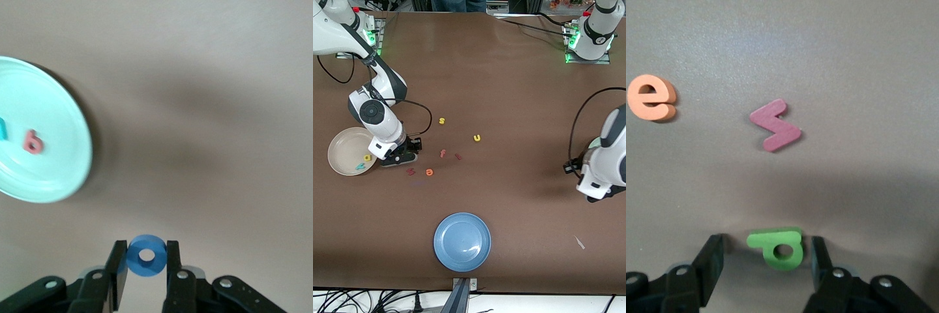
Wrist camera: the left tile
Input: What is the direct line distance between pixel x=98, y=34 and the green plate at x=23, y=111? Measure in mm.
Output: 144 millimetres
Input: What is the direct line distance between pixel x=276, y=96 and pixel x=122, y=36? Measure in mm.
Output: 185 millimetres
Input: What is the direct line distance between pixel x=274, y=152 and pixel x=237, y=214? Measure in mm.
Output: 102 millimetres
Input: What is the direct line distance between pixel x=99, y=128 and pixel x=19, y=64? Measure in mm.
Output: 116 millimetres
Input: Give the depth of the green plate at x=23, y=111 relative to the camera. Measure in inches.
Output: 13.2 inches
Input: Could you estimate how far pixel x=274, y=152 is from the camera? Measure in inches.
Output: 12.1 inches
